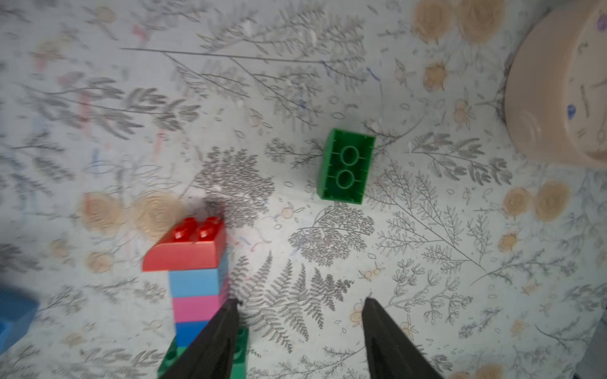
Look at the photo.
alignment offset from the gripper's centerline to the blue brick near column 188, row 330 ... 8.1 centimeters left / 6.5 centimeters down
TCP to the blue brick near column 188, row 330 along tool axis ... 3.1 centimeters
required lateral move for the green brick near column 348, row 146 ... right
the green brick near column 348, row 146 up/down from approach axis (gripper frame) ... 4.6 centimeters up
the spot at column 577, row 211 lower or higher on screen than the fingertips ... higher
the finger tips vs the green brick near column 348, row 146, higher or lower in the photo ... lower
